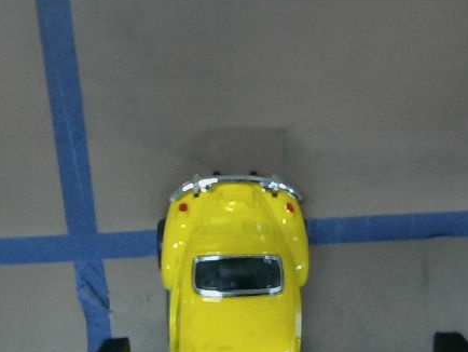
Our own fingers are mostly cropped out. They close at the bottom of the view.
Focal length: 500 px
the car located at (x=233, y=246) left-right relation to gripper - Left.
